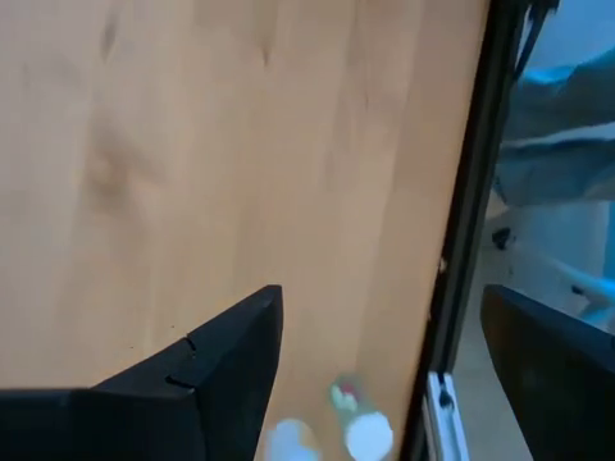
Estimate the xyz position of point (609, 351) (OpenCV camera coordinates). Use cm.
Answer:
(5.1, 2.1, 6.5)

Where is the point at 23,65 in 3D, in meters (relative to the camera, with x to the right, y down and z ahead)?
(-0.159, -0.093, 0.246)

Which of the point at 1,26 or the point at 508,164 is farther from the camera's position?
the point at 508,164

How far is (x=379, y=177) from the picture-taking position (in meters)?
0.286

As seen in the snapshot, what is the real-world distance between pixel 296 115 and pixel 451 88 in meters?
0.115

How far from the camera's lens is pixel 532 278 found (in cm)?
121.9

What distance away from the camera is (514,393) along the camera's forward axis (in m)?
0.081

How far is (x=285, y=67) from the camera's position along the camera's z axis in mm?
269

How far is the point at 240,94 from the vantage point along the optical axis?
266 mm

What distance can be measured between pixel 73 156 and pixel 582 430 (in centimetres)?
27.4

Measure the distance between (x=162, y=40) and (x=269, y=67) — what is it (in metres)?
0.065

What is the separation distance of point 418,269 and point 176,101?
7.75 inches

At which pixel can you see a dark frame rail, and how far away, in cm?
(467, 256), 30.0 cm

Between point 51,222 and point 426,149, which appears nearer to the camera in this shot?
point 51,222

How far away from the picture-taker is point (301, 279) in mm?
283

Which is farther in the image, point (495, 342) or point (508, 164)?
point (508, 164)

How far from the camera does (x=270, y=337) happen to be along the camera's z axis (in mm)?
94

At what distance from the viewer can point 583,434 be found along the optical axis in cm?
6.1
